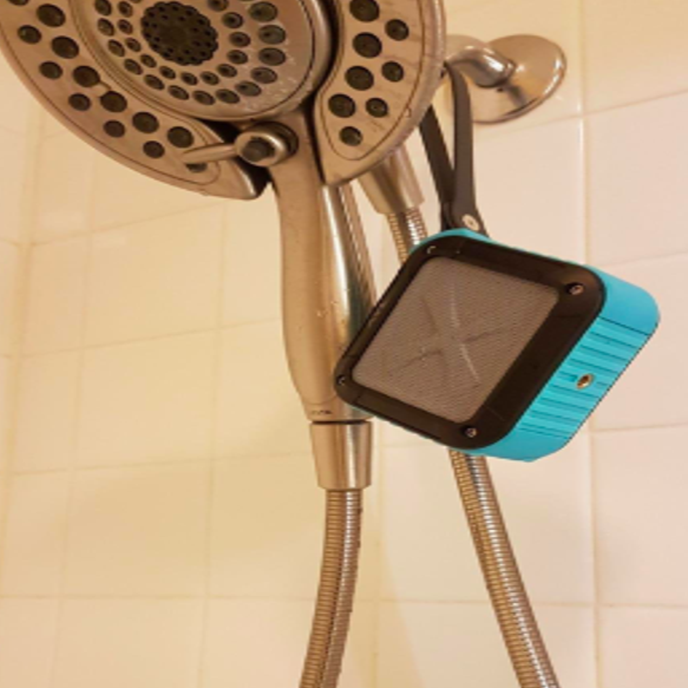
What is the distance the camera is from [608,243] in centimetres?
65

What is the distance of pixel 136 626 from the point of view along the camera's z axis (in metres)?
0.79

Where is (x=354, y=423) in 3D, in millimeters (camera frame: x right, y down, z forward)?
(6, 44, 529)

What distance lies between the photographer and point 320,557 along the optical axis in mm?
717

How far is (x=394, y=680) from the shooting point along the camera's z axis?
25.9 inches

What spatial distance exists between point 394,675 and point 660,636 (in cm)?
19

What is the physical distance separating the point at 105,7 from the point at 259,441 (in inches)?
15.5

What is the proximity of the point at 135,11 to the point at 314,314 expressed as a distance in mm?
173

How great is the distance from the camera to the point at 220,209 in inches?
33.2

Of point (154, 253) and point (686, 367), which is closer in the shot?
point (686, 367)

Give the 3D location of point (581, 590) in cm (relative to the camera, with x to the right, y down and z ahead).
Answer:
(15, 16, 61)

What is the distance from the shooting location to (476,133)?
2.38 ft

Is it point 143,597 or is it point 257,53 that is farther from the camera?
point 143,597

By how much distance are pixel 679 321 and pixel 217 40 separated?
13.6 inches

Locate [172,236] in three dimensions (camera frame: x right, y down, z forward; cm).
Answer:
(-16, -10, 87)

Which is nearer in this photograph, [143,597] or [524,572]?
[524,572]

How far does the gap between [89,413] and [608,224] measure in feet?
1.62

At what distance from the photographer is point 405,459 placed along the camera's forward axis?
696 millimetres

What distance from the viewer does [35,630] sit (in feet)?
2.78

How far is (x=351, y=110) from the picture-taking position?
1.53 feet

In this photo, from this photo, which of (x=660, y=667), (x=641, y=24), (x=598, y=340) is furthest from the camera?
(x=641, y=24)

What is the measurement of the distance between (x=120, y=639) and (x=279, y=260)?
1.13 ft

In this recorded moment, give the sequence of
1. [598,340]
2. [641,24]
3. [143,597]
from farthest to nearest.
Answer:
[143,597] → [641,24] → [598,340]
